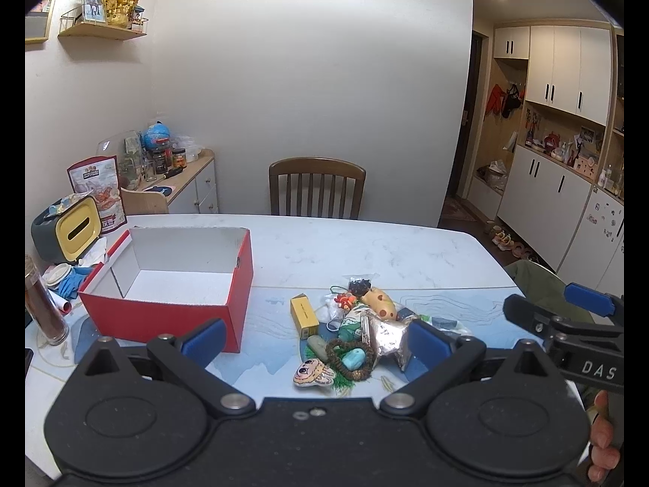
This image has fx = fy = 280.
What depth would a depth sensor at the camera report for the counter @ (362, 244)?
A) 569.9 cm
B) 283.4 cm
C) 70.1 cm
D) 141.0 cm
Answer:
C) 70.1 cm
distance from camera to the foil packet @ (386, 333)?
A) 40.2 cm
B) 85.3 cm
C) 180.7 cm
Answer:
A) 40.2 cm
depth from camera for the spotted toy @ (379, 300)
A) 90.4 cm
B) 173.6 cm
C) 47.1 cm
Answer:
C) 47.1 cm
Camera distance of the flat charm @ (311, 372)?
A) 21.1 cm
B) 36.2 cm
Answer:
B) 36.2 cm
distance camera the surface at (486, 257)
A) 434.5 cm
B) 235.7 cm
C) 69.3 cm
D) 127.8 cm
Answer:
C) 69.3 cm
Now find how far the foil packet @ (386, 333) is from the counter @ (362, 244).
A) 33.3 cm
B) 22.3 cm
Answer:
A) 33.3 cm
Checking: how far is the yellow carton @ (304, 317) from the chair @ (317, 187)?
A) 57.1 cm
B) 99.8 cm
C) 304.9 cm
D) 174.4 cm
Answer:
B) 99.8 cm
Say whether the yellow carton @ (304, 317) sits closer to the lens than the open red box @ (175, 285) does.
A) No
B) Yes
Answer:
B) Yes
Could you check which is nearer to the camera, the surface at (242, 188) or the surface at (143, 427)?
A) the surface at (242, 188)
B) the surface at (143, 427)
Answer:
B) the surface at (143, 427)
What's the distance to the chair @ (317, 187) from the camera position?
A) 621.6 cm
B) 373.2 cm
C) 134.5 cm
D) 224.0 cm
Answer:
C) 134.5 cm
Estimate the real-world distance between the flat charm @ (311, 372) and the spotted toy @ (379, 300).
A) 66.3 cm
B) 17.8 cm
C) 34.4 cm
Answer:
B) 17.8 cm
